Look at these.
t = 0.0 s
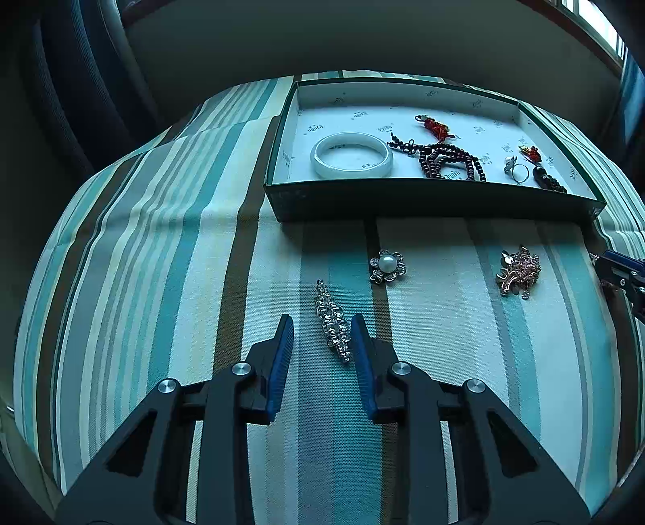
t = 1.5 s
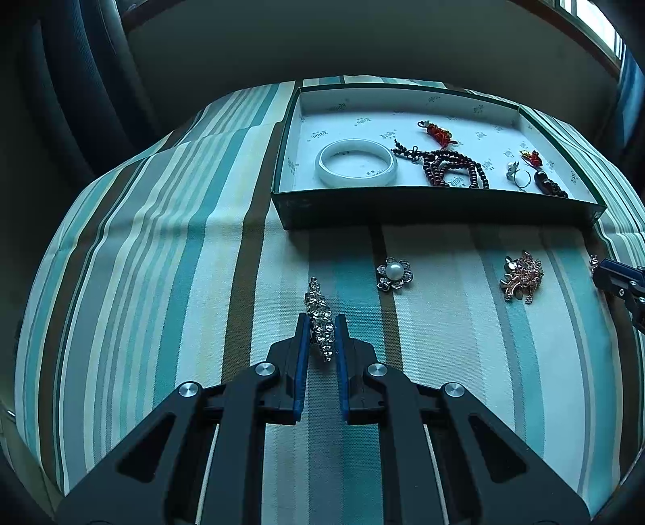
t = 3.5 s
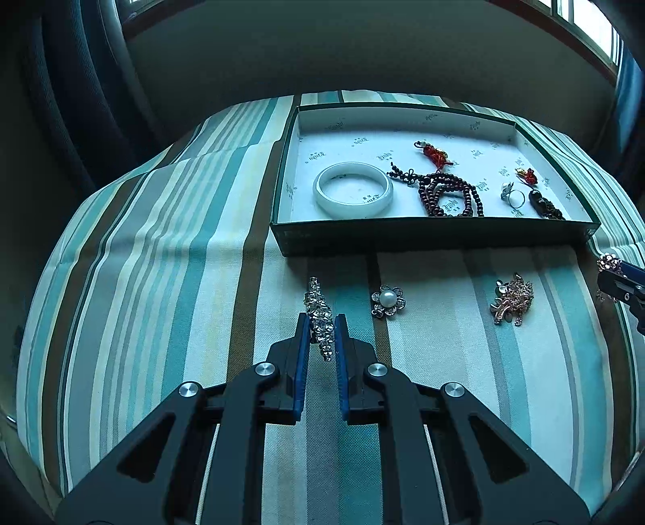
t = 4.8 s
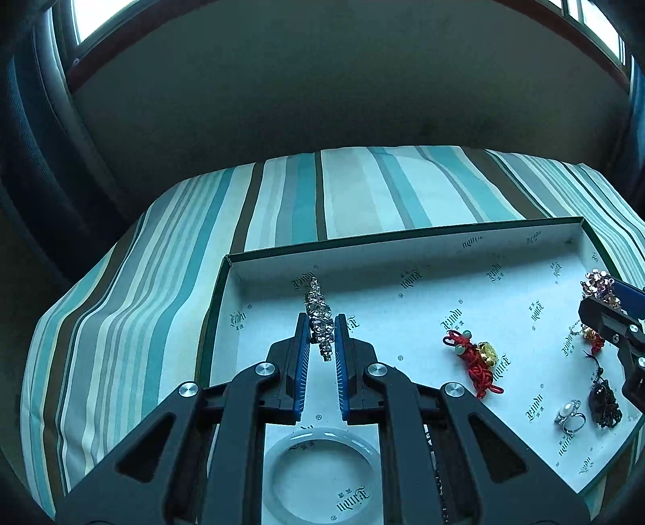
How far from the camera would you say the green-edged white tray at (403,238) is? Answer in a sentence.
Relative to the camera, the green-edged white tray at (403,238) sits at a depth of 0.153m.
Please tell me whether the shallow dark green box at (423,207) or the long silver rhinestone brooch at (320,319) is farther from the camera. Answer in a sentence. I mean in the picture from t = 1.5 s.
Ranking the shallow dark green box at (423,207) and the long silver rhinestone brooch at (320,319) by depth, the farther comes out as the shallow dark green box.
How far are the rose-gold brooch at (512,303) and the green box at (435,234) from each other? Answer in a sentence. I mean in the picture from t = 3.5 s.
The segment joining the rose-gold brooch at (512,303) and the green box at (435,234) has a length of 0.076m.
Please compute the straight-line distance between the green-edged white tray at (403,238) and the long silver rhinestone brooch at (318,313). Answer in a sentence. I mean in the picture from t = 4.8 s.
Between the green-edged white tray at (403,238) and the long silver rhinestone brooch at (318,313), the distance is 0.075m.
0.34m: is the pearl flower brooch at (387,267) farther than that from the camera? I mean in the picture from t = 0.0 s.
No
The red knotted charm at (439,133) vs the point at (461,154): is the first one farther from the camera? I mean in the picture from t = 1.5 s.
Yes
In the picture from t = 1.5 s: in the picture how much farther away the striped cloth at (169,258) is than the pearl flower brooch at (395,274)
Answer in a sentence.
Subtracting the depth of the pearl flower brooch at (395,274) from that of the striped cloth at (169,258) gives 0.029m.
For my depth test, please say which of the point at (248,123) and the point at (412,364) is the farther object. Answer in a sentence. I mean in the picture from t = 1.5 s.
Of the two, the point at (248,123) and the point at (412,364), the farther is the point at (248,123).
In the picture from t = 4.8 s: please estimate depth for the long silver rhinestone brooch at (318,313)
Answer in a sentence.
From where the picture was taken, the long silver rhinestone brooch at (318,313) is about 0.122m away.
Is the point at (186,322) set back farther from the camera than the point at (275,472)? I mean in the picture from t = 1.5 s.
Yes
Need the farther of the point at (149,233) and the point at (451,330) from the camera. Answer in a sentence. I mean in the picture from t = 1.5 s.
Comparing the point at (149,233) with the point at (451,330), the object at greater depth is the point at (149,233).
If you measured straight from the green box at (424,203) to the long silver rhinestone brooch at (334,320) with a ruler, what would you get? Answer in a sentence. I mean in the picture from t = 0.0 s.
distance from the green box at (424,203) to the long silver rhinestone brooch at (334,320) is roughly 0.092m
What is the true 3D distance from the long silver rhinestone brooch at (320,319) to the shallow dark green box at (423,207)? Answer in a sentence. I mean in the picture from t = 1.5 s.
The Euclidean distance from the long silver rhinestone brooch at (320,319) to the shallow dark green box at (423,207) measures 0.094m.
